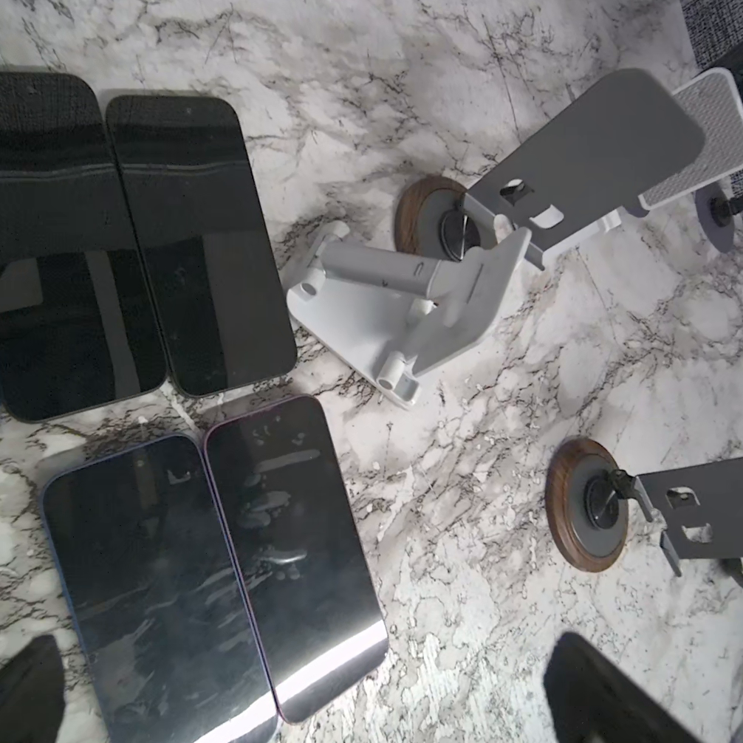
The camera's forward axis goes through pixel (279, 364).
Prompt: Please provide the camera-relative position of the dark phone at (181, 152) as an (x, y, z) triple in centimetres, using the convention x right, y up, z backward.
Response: (-6.3, 11.1, -25.9)

